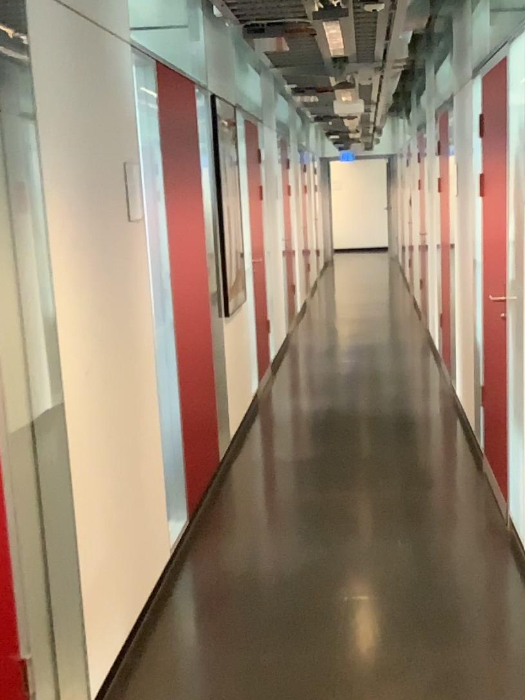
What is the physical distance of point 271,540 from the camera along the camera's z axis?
482 centimetres

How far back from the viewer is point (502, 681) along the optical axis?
3268mm

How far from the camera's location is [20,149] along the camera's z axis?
2770mm

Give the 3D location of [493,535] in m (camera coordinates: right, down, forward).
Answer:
(1.04, 0.84, 4.60)

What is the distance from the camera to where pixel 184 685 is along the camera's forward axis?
11.0ft

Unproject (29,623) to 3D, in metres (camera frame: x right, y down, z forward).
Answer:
(-0.61, 0.72, 2.72)

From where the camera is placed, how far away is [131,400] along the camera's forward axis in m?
3.85

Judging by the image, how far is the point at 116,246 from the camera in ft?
12.4

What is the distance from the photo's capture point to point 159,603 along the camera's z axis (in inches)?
161

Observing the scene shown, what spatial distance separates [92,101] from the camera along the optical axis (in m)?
3.50

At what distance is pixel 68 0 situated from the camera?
3223mm

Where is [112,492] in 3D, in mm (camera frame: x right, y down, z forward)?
(-514, 489, 3548)
